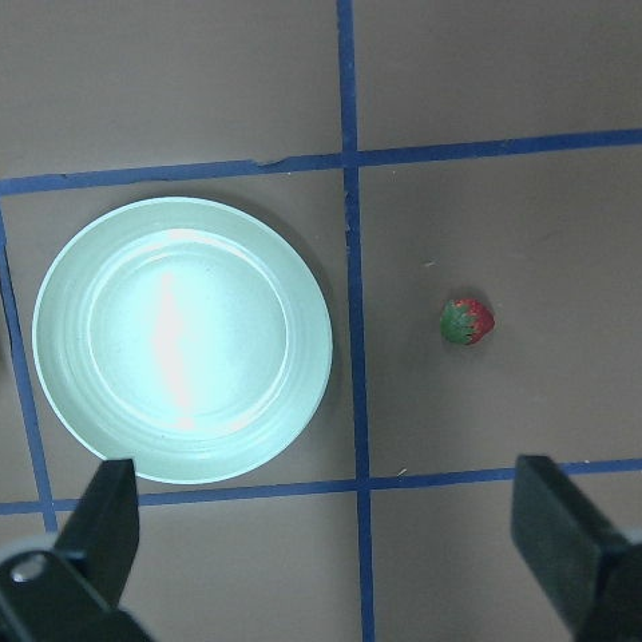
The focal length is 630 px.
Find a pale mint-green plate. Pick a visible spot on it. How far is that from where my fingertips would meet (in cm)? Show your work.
Where the fingertips would meet: pixel (324, 470), depth ≈ 15.9 cm
Pale mint-green plate: pixel (181, 341), depth ≈ 43.2 cm
Forward = object depth − fingertip depth = 43.2 − 15.9 = 27.3 cm
Right of the fingertips ≈ -7.9 cm
Down from the fingertips ≈ -2.3 cm
Total distance = √(forward² + right² + down²) = √(27.3² + (-7.9)² + (-2.3)²) = 28.5 cm
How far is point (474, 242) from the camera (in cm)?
42.2
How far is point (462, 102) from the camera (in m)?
0.399
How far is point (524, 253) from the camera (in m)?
0.424
